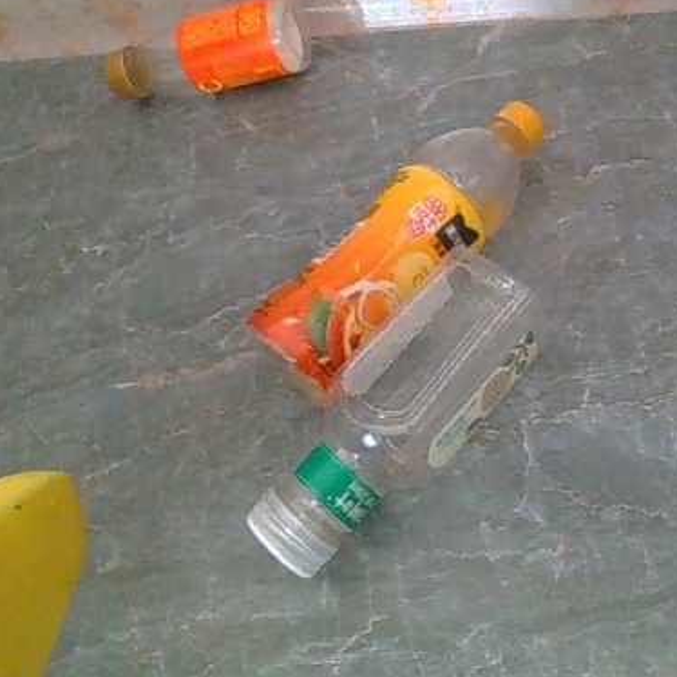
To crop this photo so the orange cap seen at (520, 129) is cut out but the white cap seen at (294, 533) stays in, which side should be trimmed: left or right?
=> right
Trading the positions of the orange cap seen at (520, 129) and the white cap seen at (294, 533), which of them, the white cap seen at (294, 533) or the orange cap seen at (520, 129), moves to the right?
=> the white cap
